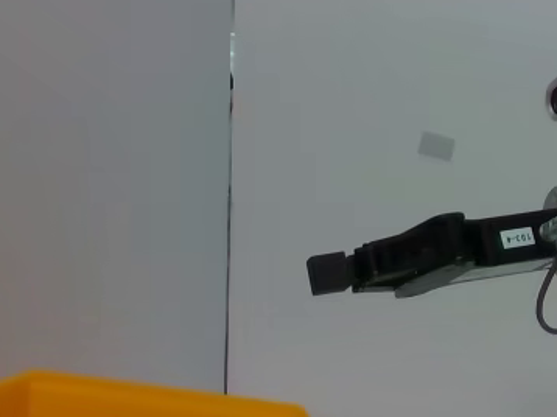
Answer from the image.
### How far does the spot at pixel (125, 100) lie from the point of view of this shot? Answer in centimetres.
~73.4 centimetres.

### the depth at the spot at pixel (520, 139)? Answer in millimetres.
~798 millimetres.

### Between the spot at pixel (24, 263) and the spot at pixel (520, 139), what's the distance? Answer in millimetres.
~418 millimetres.

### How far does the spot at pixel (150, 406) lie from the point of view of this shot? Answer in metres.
~0.555 metres.

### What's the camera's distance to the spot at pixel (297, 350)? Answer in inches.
~34.9 inches.

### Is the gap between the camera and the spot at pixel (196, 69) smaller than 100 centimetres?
Yes.

